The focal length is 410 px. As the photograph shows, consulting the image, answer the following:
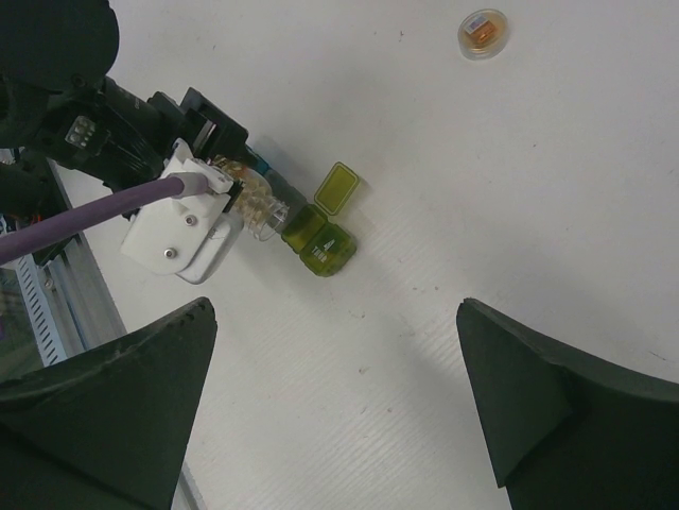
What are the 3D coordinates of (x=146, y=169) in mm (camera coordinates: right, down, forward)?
(-118, -54, 249)

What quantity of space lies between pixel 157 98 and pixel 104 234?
0.277m

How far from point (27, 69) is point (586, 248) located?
12.70 inches

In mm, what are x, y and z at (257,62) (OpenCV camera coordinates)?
(-93, -216, 453)

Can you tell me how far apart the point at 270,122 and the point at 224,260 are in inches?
5.86

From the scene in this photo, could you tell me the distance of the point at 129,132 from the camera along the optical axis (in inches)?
9.29

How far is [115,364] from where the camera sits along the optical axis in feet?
0.281

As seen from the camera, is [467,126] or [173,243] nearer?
[173,243]

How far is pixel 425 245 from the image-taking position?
1.081 ft

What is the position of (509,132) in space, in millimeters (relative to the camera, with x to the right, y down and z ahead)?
(133, -99, 324)

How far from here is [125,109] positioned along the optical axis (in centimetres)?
23.4

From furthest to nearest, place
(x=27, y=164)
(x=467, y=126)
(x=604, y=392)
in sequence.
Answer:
1. (x=27, y=164)
2. (x=467, y=126)
3. (x=604, y=392)

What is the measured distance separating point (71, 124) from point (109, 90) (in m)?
0.029

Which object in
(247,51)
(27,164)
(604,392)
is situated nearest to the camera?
(604,392)

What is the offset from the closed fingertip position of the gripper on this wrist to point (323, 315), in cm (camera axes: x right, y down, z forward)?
(-1.4, 3.1, 20.1)

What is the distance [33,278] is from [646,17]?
0.699 m

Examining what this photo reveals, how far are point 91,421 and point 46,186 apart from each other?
0.592 m

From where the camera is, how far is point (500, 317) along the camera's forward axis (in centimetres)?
12.1

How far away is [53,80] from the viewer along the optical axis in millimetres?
161

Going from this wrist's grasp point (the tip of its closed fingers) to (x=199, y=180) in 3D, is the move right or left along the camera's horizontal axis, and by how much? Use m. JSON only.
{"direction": "left", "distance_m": 0.058}

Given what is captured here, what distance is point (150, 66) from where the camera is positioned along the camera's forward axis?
530mm

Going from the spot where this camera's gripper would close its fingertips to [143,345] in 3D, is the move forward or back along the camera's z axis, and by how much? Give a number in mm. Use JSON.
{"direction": "back", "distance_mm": 52}

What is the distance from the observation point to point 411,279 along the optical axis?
32.8 centimetres

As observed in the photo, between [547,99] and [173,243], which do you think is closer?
[173,243]

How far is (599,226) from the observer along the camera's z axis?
0.283 meters

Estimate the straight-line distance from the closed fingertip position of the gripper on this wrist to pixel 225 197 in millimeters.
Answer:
88

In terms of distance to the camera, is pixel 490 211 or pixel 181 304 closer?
pixel 490 211
